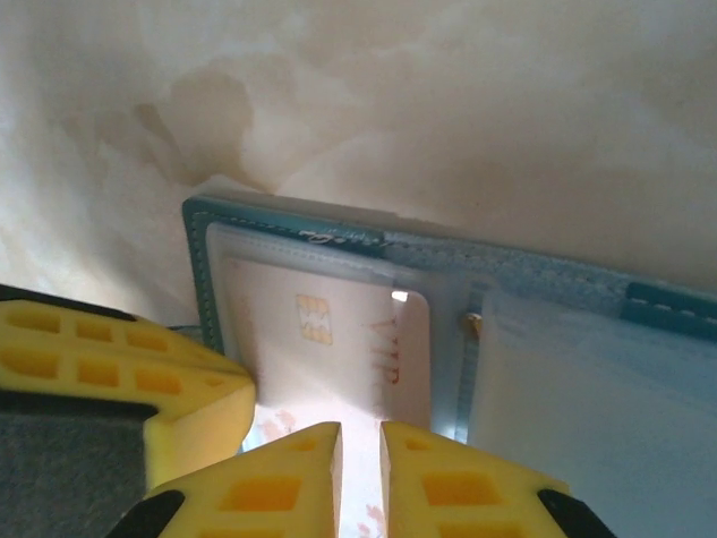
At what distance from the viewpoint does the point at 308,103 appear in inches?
3.45

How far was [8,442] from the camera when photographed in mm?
69

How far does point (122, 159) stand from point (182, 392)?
0.070 metres

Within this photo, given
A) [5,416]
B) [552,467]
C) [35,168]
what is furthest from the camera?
[35,168]

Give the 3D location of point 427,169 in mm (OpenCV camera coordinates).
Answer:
(12, -18, 81)

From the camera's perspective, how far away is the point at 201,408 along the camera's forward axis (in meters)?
0.093

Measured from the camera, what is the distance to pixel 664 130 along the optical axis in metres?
0.061

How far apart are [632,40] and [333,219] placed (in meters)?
0.059

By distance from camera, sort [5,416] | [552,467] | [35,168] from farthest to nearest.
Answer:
[35,168]
[552,467]
[5,416]

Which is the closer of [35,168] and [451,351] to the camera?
[451,351]

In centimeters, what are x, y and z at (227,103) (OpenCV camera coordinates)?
(-2.9, -3.6, 9.8)

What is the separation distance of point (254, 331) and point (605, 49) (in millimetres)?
92

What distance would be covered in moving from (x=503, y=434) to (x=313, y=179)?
0.217ft

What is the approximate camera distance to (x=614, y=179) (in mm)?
66

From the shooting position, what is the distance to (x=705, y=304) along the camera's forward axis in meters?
0.066

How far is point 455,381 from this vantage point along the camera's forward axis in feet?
0.301

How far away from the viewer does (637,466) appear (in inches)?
3.18

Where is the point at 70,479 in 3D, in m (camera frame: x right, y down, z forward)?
(-0.050, 0.036, 0.076)

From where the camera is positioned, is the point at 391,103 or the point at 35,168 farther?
the point at 35,168

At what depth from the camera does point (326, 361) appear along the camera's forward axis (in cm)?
10.3

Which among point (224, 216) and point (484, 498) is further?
point (224, 216)

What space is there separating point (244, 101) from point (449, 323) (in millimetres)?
63

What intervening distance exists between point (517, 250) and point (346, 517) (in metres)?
0.090
